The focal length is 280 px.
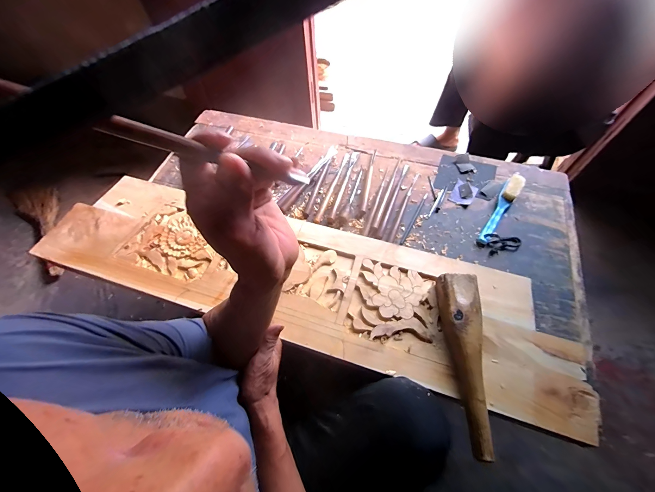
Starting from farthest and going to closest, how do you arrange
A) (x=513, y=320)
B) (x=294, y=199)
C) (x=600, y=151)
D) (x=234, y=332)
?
(x=600, y=151), (x=294, y=199), (x=513, y=320), (x=234, y=332)

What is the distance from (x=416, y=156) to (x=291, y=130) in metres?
0.387

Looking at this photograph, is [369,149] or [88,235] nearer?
[88,235]

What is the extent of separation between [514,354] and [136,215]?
83.8cm

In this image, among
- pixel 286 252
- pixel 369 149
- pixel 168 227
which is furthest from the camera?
pixel 369 149

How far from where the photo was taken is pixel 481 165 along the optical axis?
30.50 inches

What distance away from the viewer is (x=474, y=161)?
78.0cm

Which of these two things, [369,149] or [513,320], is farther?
[369,149]

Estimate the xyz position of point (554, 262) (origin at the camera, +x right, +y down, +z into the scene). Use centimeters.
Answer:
(49.8, 3.7, 61.9)

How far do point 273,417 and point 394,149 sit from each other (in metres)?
0.725

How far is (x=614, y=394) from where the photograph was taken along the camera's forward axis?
2.919 feet

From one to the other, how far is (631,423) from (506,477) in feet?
1.300

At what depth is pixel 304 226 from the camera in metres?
0.631

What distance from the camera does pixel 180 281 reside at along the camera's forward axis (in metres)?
0.576

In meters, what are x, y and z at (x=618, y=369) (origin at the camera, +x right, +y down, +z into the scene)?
(0.963, 0.407, 0.933)

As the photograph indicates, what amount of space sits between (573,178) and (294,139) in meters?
1.188

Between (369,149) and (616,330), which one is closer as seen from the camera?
(369,149)

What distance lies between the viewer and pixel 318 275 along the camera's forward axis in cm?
57.4

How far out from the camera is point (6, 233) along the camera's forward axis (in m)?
1.419

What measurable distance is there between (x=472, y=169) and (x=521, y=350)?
47.7 centimetres

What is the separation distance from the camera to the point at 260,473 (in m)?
0.378

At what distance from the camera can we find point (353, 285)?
56.1cm

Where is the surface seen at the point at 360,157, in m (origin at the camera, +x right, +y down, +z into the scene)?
(0.093, -0.253, 0.807)
